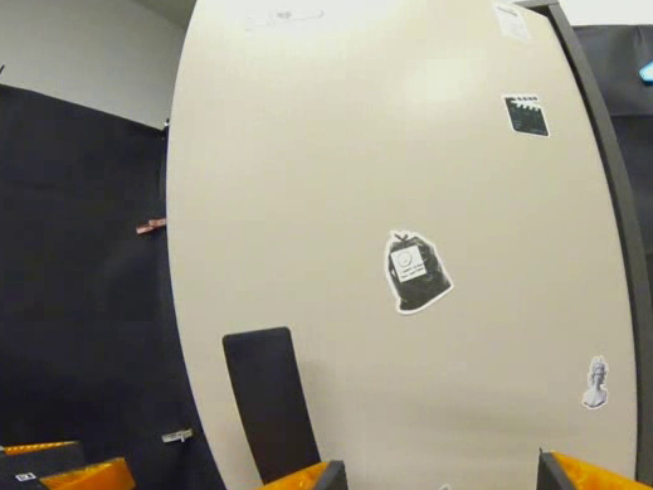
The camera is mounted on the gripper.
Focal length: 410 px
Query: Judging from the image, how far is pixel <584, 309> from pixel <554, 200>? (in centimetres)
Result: around 10.0 centimetres
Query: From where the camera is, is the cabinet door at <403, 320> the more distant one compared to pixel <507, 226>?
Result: no
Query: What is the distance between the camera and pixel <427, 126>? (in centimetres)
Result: around 24.6 centimetres
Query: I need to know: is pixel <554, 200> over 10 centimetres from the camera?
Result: yes
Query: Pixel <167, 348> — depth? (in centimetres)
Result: around 97.7 centimetres
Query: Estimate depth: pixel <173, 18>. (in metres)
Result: around 1.456 metres
